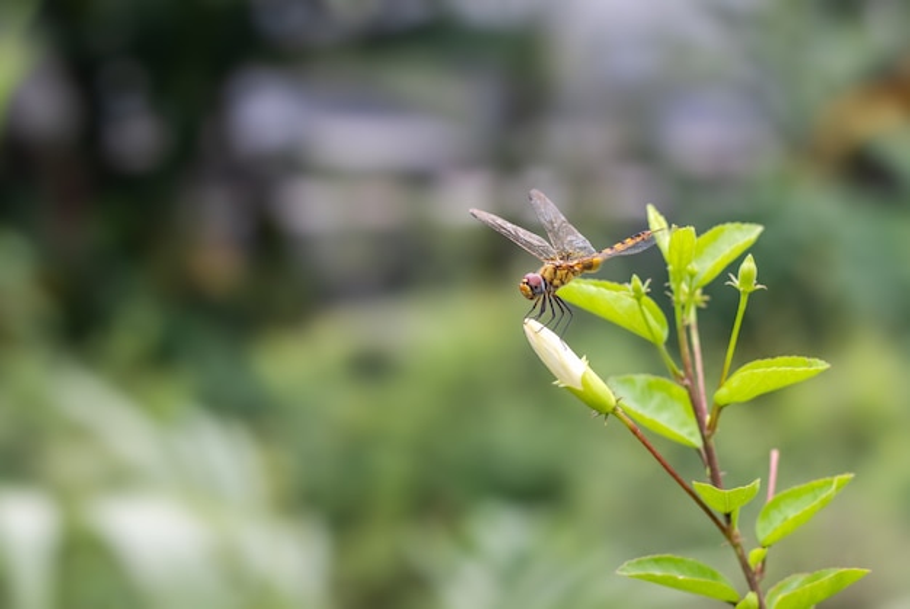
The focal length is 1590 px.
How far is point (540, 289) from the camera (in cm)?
48.9
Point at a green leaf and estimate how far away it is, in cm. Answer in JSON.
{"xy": [766, 377], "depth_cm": 40.0}
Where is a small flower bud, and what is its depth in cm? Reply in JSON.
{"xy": [569, 368], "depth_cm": 41.6}
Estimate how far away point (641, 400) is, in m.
0.439
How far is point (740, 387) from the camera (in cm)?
39.9
